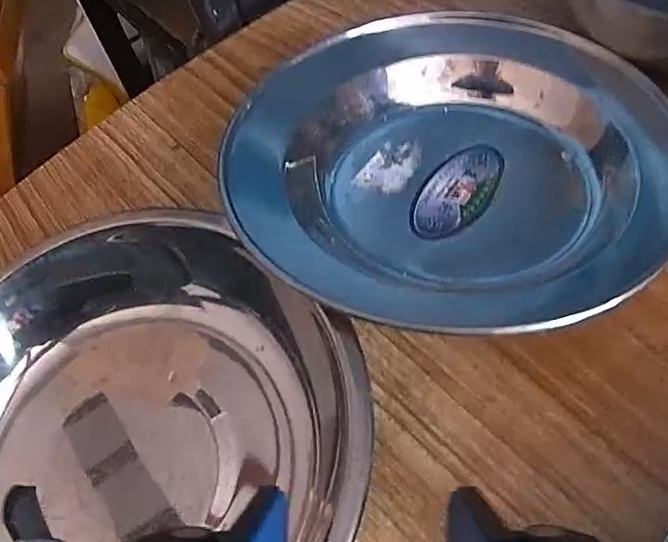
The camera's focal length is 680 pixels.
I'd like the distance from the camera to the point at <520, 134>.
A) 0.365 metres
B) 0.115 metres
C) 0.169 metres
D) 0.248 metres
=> D
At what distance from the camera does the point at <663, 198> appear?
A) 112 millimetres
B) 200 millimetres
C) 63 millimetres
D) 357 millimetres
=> B
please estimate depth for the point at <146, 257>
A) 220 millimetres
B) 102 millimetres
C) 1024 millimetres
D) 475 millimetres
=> A
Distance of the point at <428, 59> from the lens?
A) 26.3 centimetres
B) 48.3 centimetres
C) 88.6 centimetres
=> A
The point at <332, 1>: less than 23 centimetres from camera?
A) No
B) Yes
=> A
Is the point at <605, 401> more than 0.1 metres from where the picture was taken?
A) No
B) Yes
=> B
